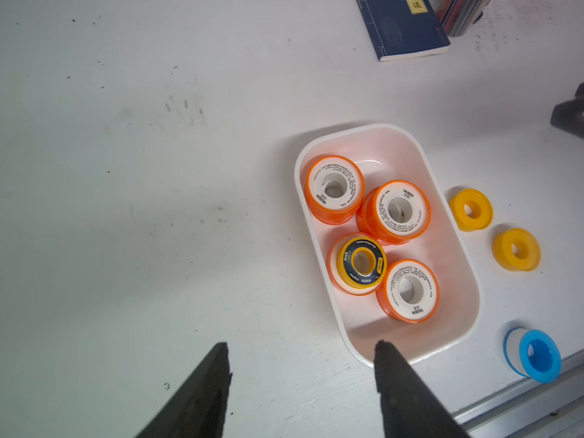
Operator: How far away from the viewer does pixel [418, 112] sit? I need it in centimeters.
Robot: 37 cm or so.
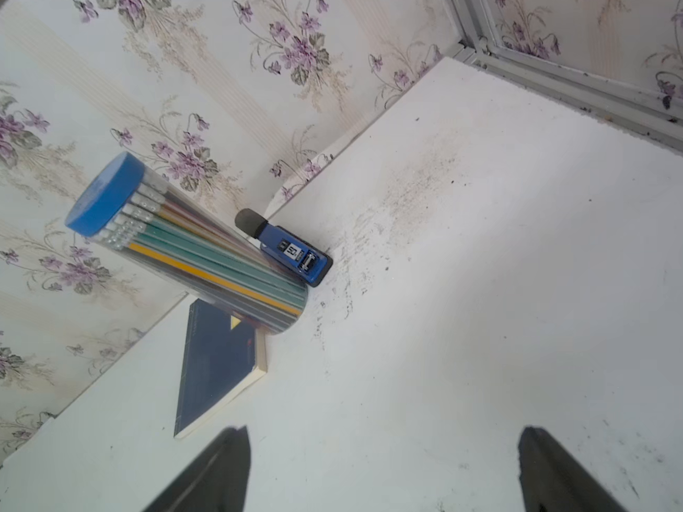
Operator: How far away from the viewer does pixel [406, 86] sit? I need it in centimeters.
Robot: 54 cm or so.
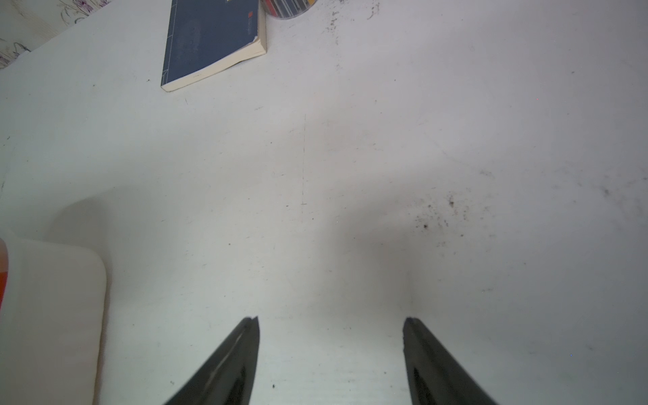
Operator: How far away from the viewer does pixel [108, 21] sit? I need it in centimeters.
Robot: 35 cm or so.
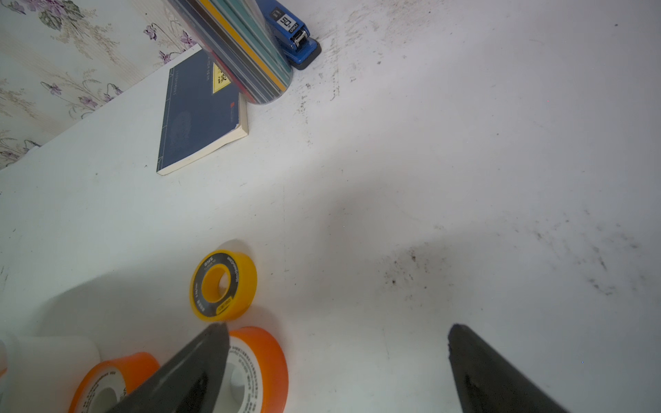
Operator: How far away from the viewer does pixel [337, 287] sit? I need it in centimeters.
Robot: 18 cm or so.
